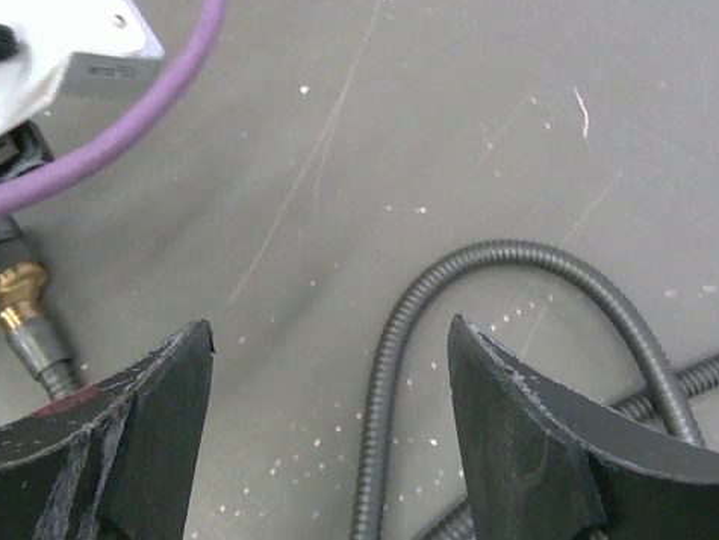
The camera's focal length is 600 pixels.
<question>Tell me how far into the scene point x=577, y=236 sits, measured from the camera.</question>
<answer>13.5 inches</answer>
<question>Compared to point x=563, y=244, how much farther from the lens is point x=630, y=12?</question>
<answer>3.5 inches</answer>
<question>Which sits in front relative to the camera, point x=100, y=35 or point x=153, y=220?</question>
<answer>Point x=100, y=35</answer>
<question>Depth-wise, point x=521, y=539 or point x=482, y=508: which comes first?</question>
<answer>Point x=521, y=539</answer>
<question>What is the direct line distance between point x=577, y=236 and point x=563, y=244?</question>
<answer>0.4 inches</answer>
